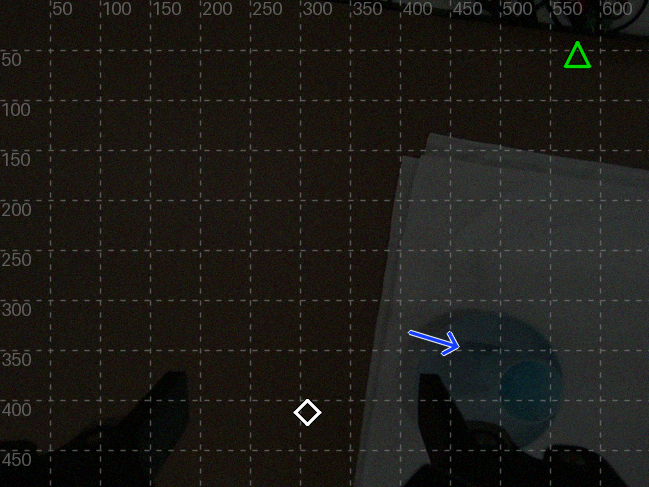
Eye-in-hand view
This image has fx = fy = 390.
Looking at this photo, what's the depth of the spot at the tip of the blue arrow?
53.0 centimetres.

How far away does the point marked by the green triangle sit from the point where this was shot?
51.5 centimetres.

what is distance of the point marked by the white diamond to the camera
54.6 centimetres.

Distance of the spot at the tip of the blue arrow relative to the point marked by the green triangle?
41.9 centimetres.

